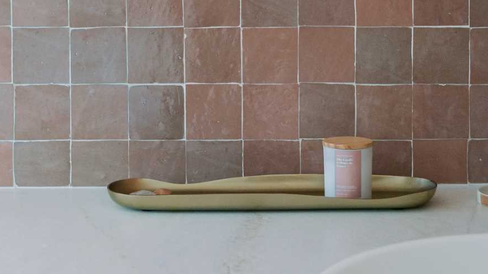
* **the brass oval tray estimated length:** 0.55 m
